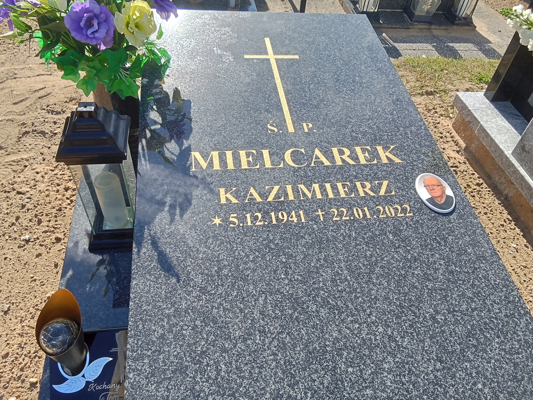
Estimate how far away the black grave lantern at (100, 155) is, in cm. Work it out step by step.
Edge pixels: (89, 102), (103, 249)
Physical size: about 32.6 cm
Size in the image = sqrt((103 - 89)^2 + (249 - 102)^2) = 148 px
Focal length: about 420 px
Depth = focal length * physical size / size in the image = 420 * 32.6 / 148 = 92.5 cm
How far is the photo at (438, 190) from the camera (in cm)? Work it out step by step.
Edge pixels: (421, 174), (449, 212)
Physical size: about 11.6 cm
Size in the image = sqrt((449 - 421)^2 + (212 - 174)^2) = 47 px
Depth = focal length * physical size / size in the image = 420 * 11.6 / 47 = 103.7 cm
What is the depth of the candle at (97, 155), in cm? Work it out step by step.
Edge pixels: (90, 102), (103, 249)
Physical size: about 32.6 cm
Size in the image = sqrt((103 - 90)^2 + (249 - 102)^2) = 148 px
Depth = focal length * physical size / size in the image = 420 * 32.6 / 148 = 92.5 cm
